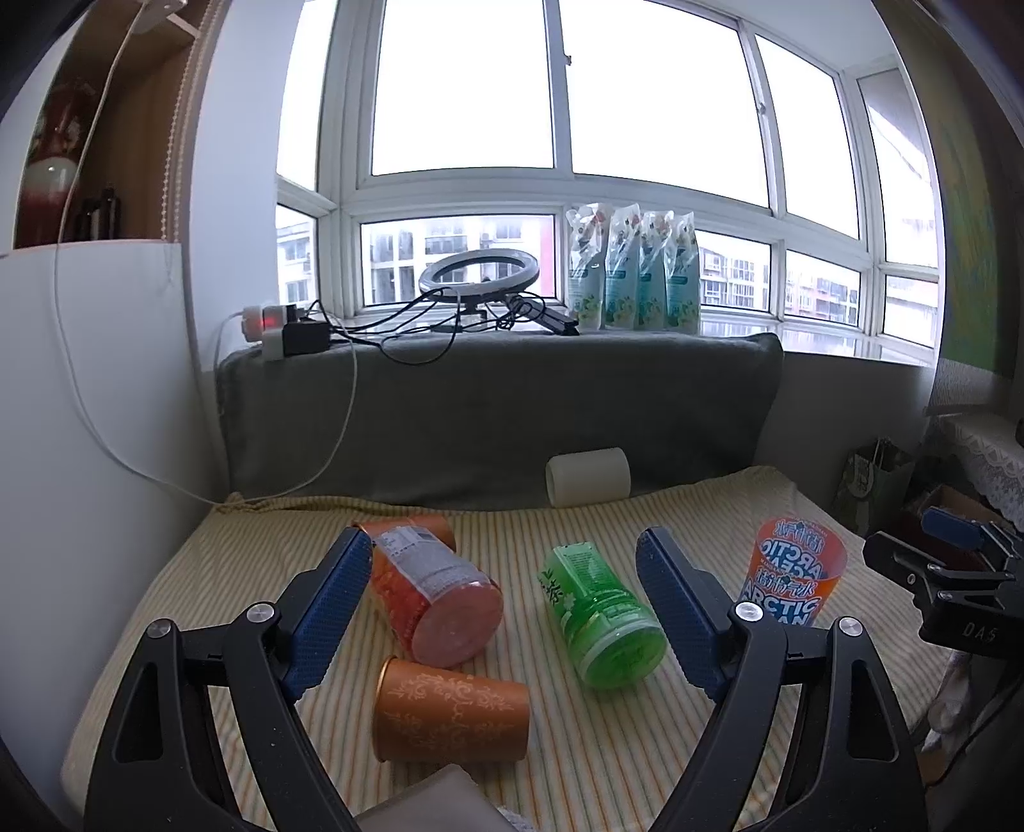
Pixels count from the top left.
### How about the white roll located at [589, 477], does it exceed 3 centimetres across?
Yes

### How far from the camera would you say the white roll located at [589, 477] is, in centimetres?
47.8 centimetres

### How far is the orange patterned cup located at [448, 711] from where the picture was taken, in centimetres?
17.1 centimetres

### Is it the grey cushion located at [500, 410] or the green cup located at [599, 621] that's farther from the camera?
The grey cushion

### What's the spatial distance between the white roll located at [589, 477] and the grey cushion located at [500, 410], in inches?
5.5 inches

